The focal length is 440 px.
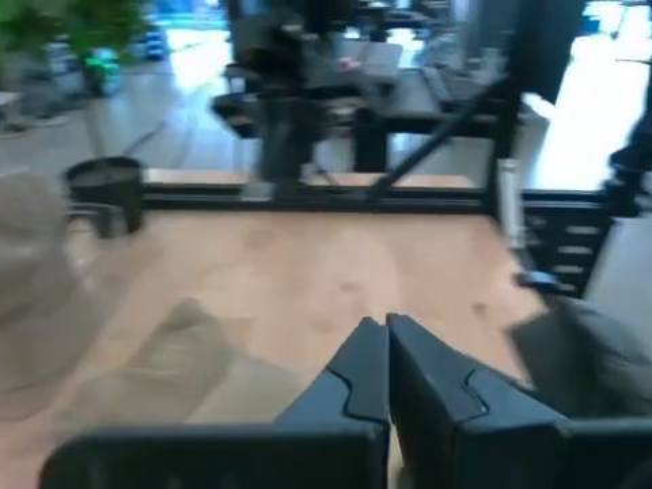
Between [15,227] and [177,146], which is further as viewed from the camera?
[177,146]

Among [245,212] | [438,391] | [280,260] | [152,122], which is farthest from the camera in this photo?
[152,122]

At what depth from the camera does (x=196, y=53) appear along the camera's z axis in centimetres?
439.4

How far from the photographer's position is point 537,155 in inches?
126.84

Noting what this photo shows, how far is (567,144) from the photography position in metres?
3.184

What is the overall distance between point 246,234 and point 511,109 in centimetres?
47.3

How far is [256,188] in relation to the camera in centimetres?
83.0

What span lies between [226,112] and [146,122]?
11.809 ft

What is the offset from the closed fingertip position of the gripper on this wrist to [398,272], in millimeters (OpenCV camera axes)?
(93, 21, 534)

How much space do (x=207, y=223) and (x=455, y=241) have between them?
42.4 cm

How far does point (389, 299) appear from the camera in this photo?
0.588 metres

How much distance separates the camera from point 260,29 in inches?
15.47

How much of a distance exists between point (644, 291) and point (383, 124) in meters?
1.690

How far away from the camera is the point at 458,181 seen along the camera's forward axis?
0.913m

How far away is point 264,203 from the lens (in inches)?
31.48

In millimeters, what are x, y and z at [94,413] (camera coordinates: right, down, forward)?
(-195, 142, 372)

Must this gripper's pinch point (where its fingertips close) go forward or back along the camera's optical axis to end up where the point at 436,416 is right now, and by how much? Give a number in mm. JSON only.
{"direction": "back", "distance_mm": 43}

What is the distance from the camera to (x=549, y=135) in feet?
11.642

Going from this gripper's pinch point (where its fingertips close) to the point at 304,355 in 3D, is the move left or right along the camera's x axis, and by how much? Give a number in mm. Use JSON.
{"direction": "left", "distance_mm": 37}

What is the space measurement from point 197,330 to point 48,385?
0.176 metres

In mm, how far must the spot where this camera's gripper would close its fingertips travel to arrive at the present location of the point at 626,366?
175

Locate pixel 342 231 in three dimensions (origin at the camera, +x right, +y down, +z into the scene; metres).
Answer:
(0.029, -0.021, 0.745)

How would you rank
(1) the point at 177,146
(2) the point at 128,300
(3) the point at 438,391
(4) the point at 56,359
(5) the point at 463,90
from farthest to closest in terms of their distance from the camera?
(1) the point at 177,146 → (5) the point at 463,90 → (2) the point at 128,300 → (4) the point at 56,359 → (3) the point at 438,391

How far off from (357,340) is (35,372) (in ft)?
1.525

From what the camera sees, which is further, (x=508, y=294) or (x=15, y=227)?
(x=508, y=294)

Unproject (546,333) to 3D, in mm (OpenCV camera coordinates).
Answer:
(135, 54, 262)

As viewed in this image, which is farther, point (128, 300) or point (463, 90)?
point (463, 90)
